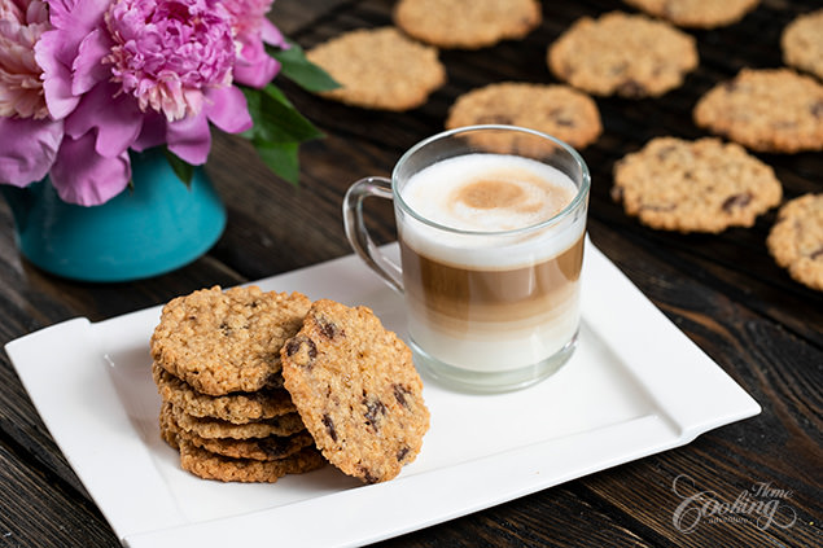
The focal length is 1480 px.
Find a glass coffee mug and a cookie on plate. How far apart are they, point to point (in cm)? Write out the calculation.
Glass coffee mug: at (484, 253), depth ≈ 56.6 cm
Cookie on plate: at (355, 390), depth ≈ 55.7 cm
Difference across the image ≈ 7.1 cm
Depth difference = 56.6 − 55.7 = 0.9 cm
Distance = √(difference across the image² + depth difference²) = √(7.1² + 0.9²) = 7.2 cm
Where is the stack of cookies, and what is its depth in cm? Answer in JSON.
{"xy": [284, 388], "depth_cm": 54.7}
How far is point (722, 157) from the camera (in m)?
0.76
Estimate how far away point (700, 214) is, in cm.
72.0
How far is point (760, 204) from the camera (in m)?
0.73
